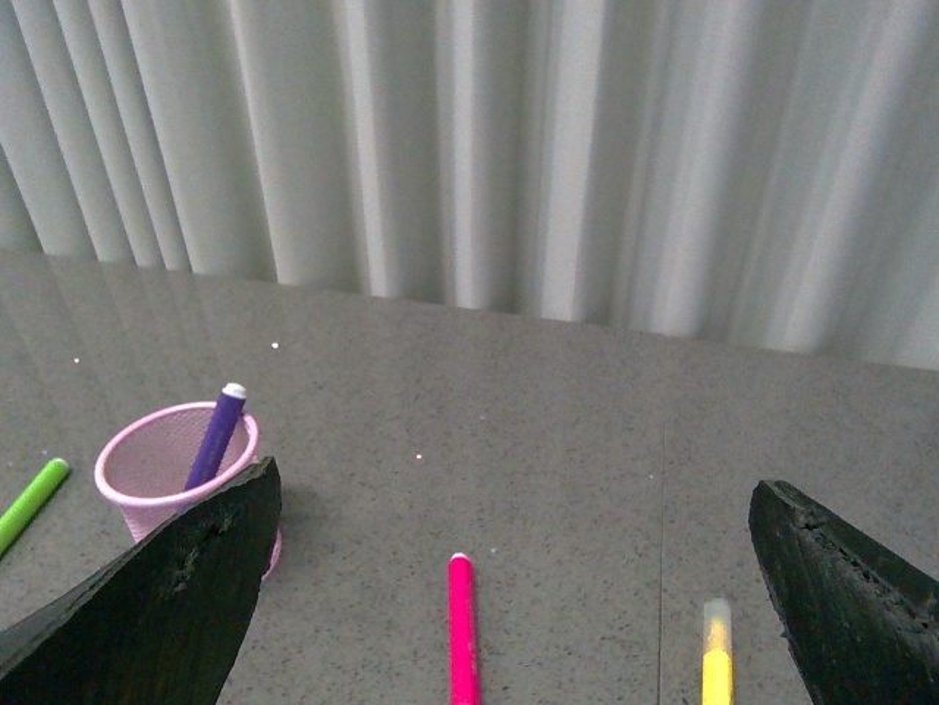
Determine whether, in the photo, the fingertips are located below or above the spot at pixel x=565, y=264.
Below.

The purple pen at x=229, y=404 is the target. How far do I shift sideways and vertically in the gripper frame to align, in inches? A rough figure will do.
6 in to the left, then 5 in down.

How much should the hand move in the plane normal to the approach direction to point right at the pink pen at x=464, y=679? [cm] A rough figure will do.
1 cm to the left, then 23 cm down.

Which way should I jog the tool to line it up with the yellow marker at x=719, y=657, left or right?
Right.

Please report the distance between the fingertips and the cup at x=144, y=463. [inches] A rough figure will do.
About 13 in.

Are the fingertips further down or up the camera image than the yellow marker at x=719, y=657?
Up.

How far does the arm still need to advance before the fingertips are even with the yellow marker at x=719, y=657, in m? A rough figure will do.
About 0.12 m.

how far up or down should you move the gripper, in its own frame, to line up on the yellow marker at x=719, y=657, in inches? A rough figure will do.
9 in down.

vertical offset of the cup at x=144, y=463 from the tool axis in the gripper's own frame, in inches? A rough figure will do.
7 in down.

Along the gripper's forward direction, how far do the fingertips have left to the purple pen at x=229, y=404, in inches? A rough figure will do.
About 8 in.

